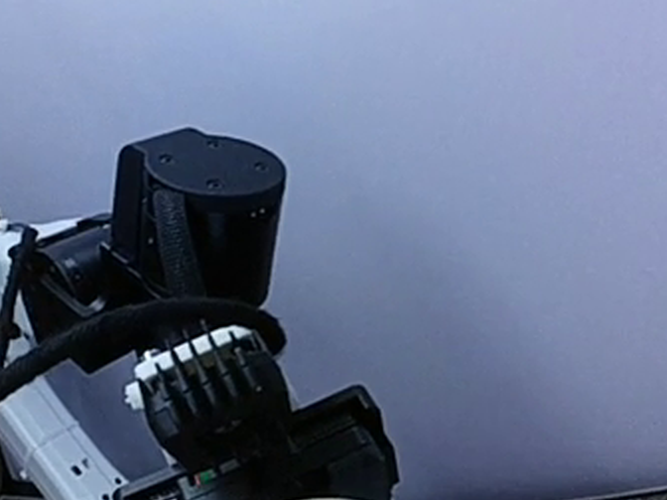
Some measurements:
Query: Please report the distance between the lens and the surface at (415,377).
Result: ~635 mm
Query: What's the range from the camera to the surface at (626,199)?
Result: ~576 mm
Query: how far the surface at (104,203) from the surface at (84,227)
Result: ~246 mm
